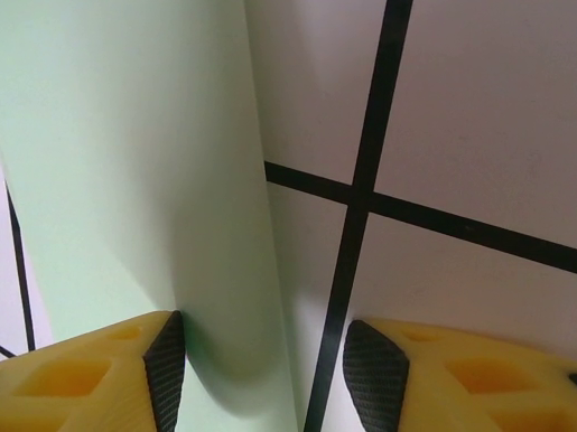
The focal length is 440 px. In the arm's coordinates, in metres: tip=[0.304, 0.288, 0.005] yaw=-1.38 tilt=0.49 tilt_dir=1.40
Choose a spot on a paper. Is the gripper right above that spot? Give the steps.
Paper: at (121, 119)
Going straight down, the gripper lands at: (276, 331)
Gap right in the image ~ -0.031 m
Gap up in the image ~ 0.045 m
Image right, in the arm's axes = (cos(yaw), sin(yaw)) = (cos(-1.38), sin(-1.38)) = (0.190, -0.982)
Image up, in the arm's axes = (-sin(yaw), cos(yaw)) = (0.982, 0.190)
Move = gap right * image right + gap up * image up = -0.031 * (0.190, -0.982) + 0.045 * (0.982, 0.190) = (0.038, 0.039) m
Target = tip + move = (0.304, 0.288) + (0.038, 0.039) = (0.342, 0.327) m
Distance to move = sqrt(0.038**2 + 0.039**2) = 0.054 m
Lined up (within 0.02 m)? 0.054 >= 0.02, so no
